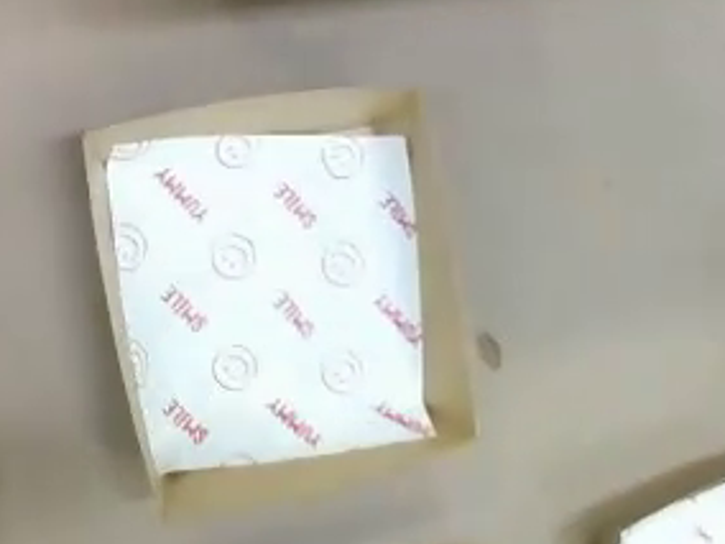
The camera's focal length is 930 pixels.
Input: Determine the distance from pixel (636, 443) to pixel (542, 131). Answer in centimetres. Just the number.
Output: 15.1
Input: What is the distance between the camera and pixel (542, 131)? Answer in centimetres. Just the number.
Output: 40.8
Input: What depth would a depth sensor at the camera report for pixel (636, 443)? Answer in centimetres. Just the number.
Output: 42.1
